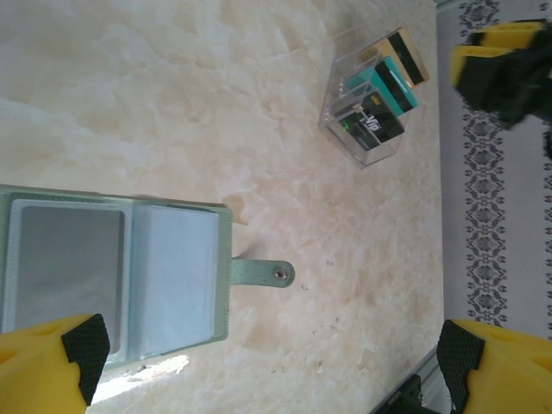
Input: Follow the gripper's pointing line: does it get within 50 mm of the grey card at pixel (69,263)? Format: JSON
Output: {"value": false}
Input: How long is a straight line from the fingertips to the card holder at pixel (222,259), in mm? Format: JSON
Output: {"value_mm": 177}
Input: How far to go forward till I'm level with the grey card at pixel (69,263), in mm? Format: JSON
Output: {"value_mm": 84}
